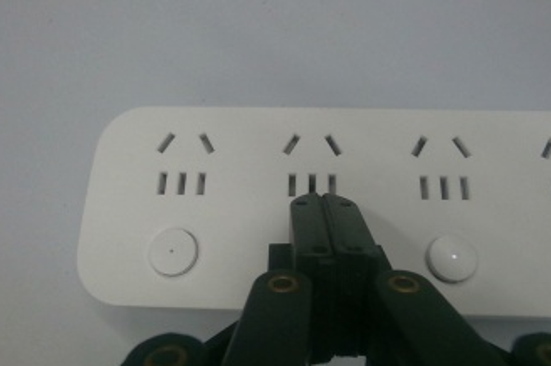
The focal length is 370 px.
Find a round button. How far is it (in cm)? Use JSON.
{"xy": [172, 250], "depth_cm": 11.1}
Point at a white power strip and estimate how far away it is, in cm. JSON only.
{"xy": [491, 192], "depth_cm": 11.5}
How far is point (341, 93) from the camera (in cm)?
16.2
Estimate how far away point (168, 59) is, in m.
0.169
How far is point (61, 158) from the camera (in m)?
0.156
